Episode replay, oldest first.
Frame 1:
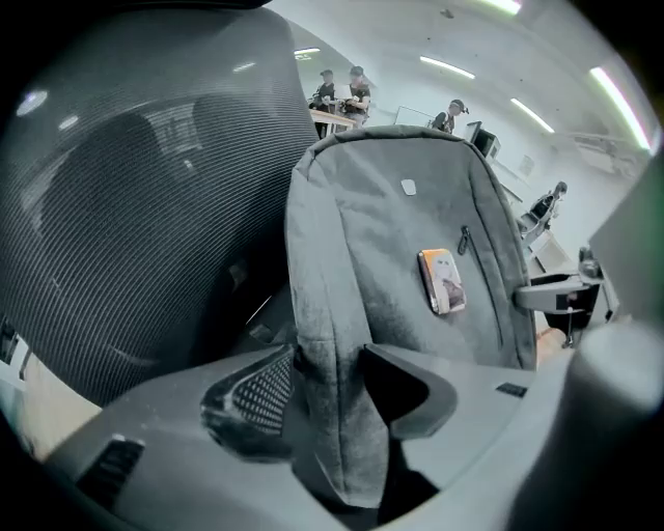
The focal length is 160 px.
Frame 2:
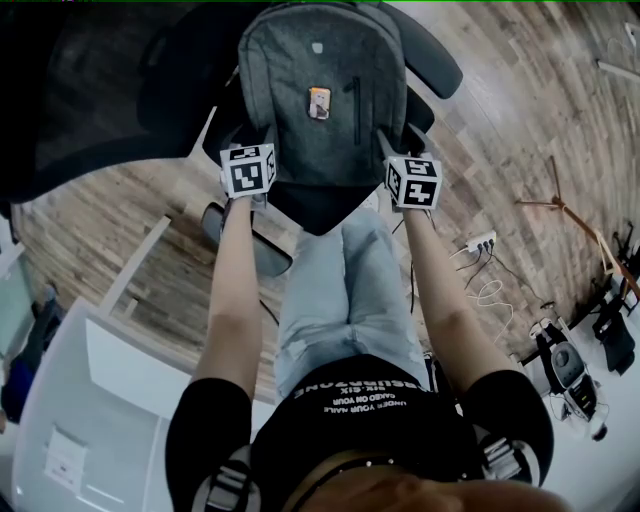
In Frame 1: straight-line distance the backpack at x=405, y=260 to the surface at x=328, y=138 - 0.17 meters
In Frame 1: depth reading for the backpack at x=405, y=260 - 0.15 meters
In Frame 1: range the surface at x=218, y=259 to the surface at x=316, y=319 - 0.14 meters
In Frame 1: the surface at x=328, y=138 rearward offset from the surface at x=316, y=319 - 0.05 meters
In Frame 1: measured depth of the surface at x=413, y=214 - 0.17 meters
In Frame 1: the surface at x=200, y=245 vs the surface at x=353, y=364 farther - the surface at x=200, y=245
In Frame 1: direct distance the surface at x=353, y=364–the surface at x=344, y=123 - 2.08 meters
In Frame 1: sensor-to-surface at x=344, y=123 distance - 1.35 meters
